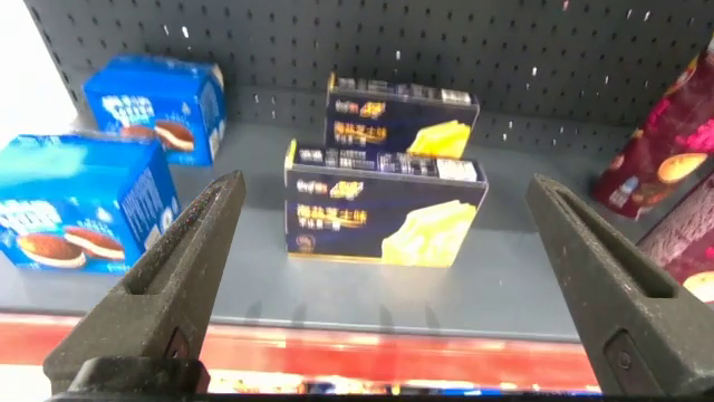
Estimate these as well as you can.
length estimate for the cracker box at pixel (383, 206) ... 6 inches
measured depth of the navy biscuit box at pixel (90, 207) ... 10 inches
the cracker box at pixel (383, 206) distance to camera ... 12 inches
